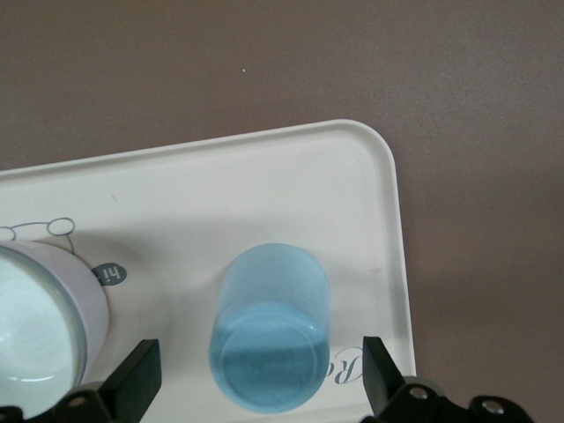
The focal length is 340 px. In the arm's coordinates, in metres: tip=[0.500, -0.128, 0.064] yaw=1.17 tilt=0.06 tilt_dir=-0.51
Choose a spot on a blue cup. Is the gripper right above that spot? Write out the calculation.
Blue cup: at (268, 330)
Going straight down, the gripper lands at: (263, 344)
Gap right in the image ≈ 0.004 m
Gap up in the image ≈ 0.016 m
Image right, in the arm's axes = (cos(yaw), sin(yaw)) = (cos(1.17), sin(1.17)) = (0.390, 0.921)
Image up, in the arm's axes = (-sin(yaw), cos(yaw)) = (-0.921, 0.390)
Move = gap right * image right + gap up * image up = 0.004 * (0.390, 0.921) + 0.016 * (-0.921, 0.390) = (-0.013, 0.010) m
Target = tip + move = (0.500, -0.128) + (-0.013, 0.010) = (0.487, -0.118) m
Length of the move = sqrt((-0.013)^2 + 0.010^2) = 0.016 m
Lined up (within 0.02 m)? 0.016 < 0.02, so yes
